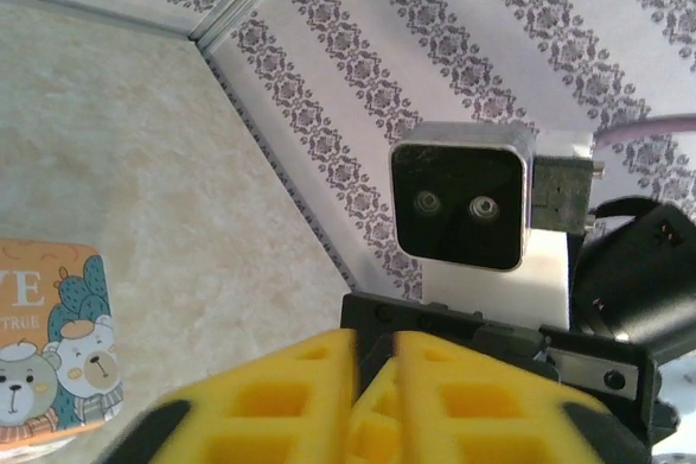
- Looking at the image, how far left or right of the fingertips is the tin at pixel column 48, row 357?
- 20.4 centimeters to the left
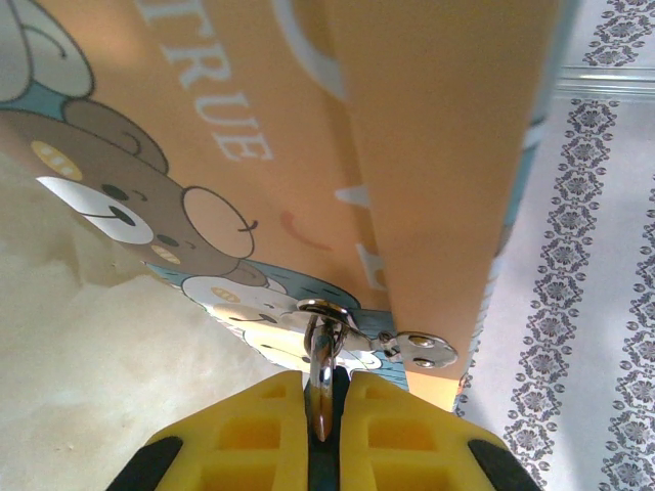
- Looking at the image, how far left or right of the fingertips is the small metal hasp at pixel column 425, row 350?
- 2.1 centimeters to the right
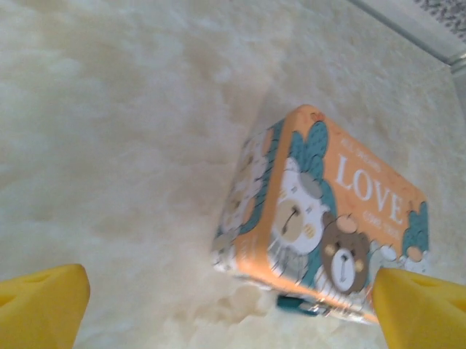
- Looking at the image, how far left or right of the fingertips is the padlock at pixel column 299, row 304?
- 5.4 centimeters to the right
